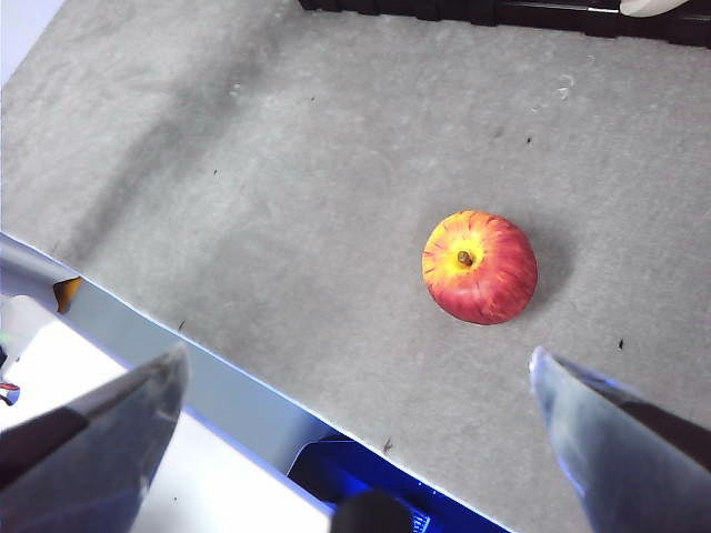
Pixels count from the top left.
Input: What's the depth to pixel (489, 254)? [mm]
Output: The depth is 297 mm.
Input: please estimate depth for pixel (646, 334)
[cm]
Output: Approximately 30.6 cm.
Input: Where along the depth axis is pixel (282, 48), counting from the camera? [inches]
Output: Close to 21.1 in.
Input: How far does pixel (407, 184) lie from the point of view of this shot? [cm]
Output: I'd estimate 41.1 cm.
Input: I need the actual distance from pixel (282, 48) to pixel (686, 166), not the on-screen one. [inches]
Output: Straight line: 15.6 in.
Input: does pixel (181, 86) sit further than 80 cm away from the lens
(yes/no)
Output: no
